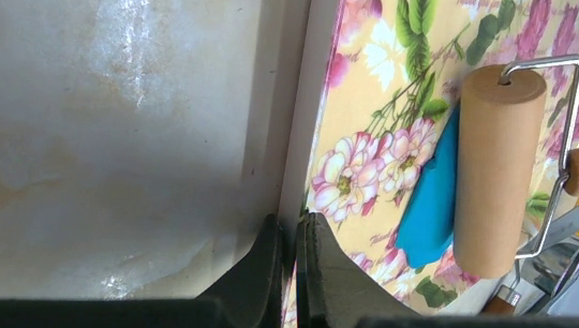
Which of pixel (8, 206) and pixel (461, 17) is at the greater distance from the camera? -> pixel (461, 17)
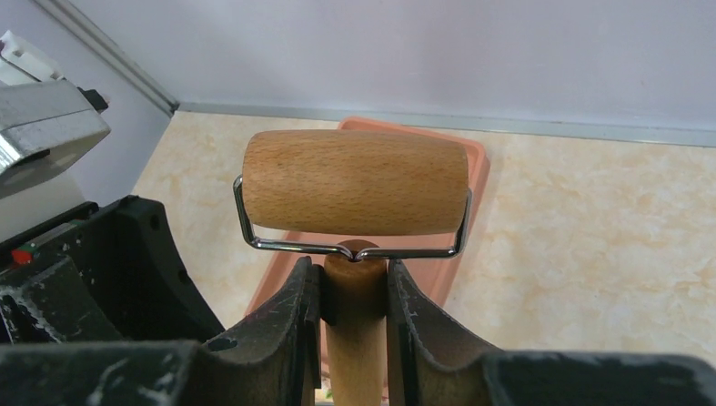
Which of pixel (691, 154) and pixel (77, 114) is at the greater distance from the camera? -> pixel (691, 154)
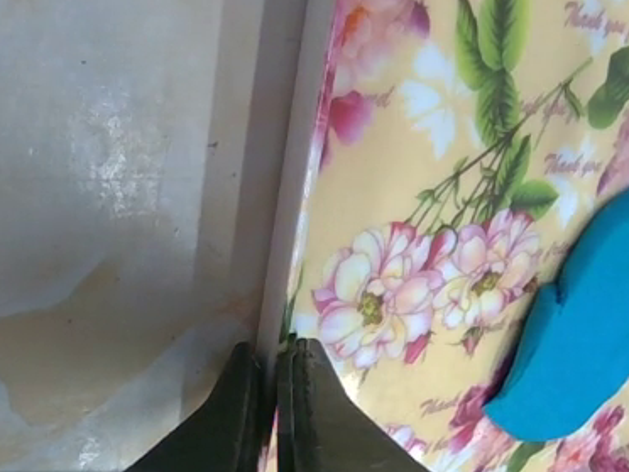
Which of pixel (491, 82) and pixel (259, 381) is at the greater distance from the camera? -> pixel (491, 82)
